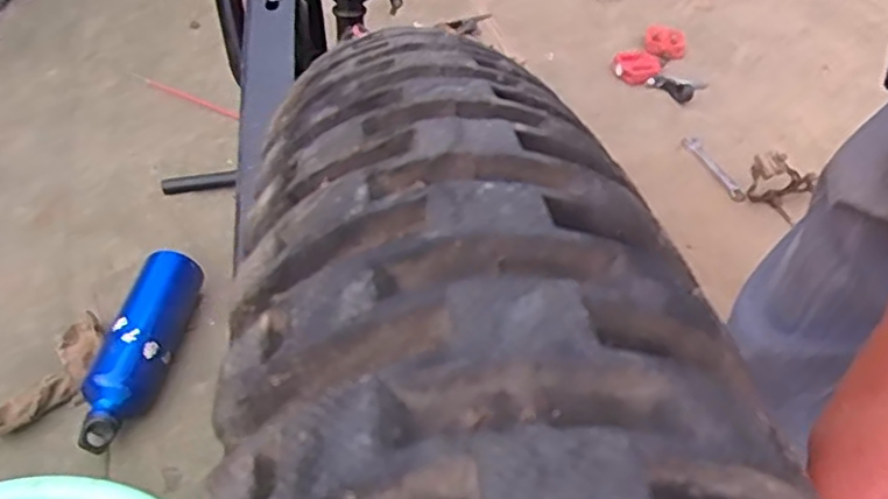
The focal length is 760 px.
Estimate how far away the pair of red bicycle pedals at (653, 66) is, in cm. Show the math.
Edge pixels: (649, 26), (700, 89)
Physical size ≈ 14.8 cm
Size in the image = sqrt((700 - 649)^2 + (89 - 26)^2) = 81 px
Depth = focal length * physical size / size in the image = 760 * 14.8 / 81 = 138.9 cm
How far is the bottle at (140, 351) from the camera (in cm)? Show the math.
Edge pixels: (185, 254), (91, 452)
Physical size ≈ 24.4 cm
Size in the image = sqrt((185 - 91)^2 + (452 - 254)^2) = 219 px
Depth = focal length * physical size / size in the image = 760 * 24.4 / 219 = 84.7 cm
